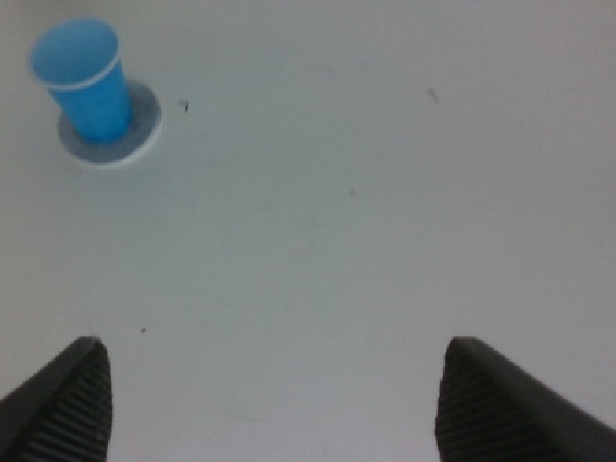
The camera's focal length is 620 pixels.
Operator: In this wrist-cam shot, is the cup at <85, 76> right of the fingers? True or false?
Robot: false
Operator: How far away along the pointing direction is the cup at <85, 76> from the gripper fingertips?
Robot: Approx. 35.7 centimetres.
